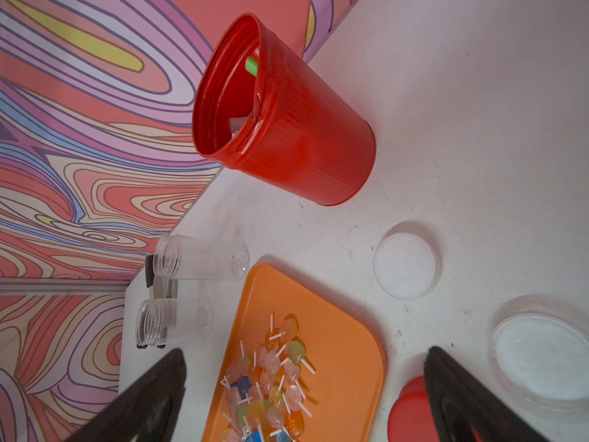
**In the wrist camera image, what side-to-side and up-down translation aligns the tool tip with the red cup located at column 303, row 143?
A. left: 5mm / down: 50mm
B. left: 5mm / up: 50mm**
B

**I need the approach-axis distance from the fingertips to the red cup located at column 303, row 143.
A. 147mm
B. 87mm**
A

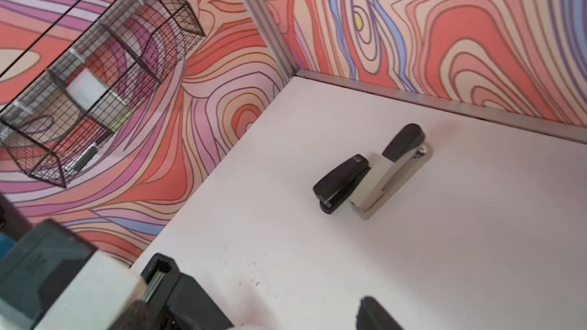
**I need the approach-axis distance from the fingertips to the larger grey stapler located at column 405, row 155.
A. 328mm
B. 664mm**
A

